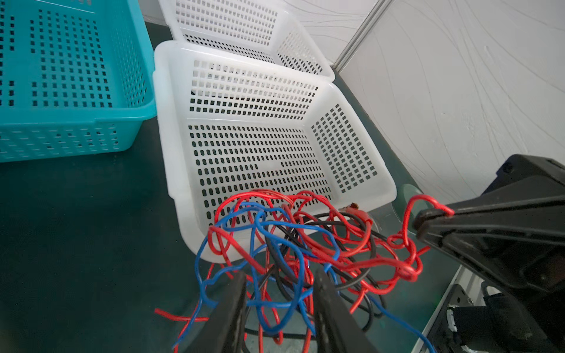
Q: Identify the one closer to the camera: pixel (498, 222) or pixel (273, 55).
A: pixel (498, 222)
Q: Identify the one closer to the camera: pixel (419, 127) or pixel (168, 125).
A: pixel (168, 125)
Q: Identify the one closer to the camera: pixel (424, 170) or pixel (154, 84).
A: pixel (154, 84)
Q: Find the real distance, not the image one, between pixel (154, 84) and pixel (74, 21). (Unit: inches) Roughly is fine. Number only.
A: 11
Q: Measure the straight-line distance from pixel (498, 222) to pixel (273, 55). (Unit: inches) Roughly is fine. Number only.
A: 24
